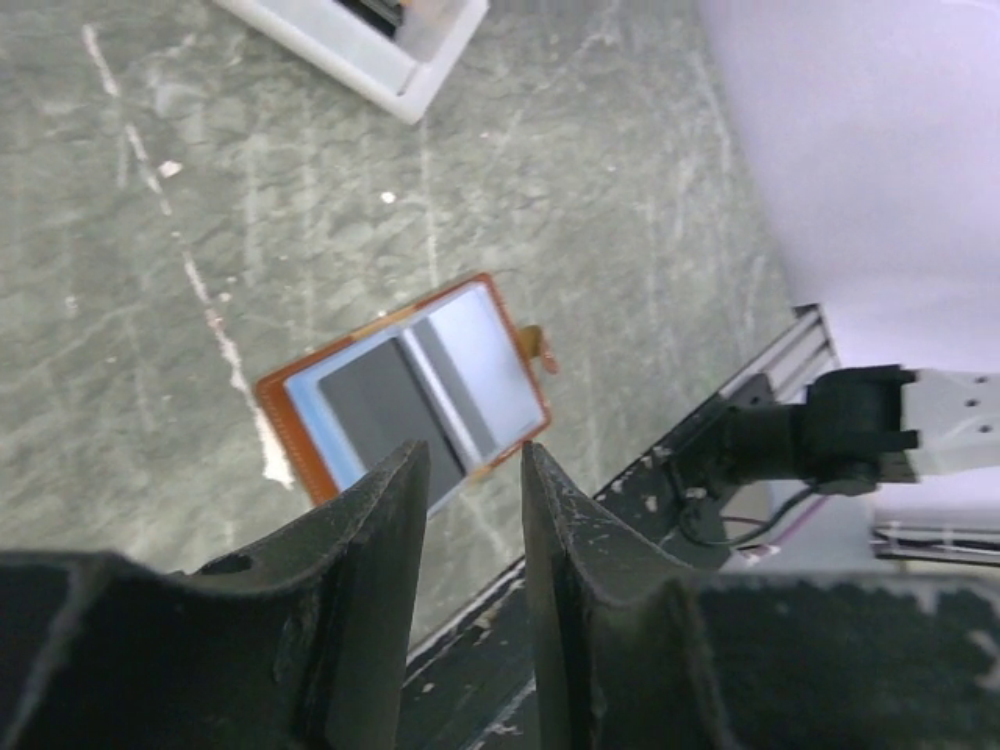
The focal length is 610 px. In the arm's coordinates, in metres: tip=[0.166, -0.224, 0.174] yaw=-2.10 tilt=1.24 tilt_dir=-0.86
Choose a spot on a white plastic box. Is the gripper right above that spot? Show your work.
White plastic box: at (400, 71)
Where the gripper would land: (249, 486)
Offset right in the image ≈ 0.038 m
Offset up in the image ≈ 0.209 m
Image right, in the arm's axes = (cos(yaw), sin(yaw)) = (cos(-2.10), sin(-2.10)) = (-0.505, -0.863)
Image up, in the arm's axes = (-sin(yaw), cos(yaw)) = (0.863, -0.505)
Move = offset right × image right + offset up × image up = 0.038 × (-0.505, -0.863) + 0.209 × (0.863, -0.505) = (0.161, -0.138) m
New position = tip + move = (0.166, -0.224) + (0.161, -0.138) = (0.327, -0.362) m
Distance to move = √(0.161² + (-0.138)²) = 0.212 m
Lined up (within 0.02 m)? 0.212 ≥ 0.02, so no
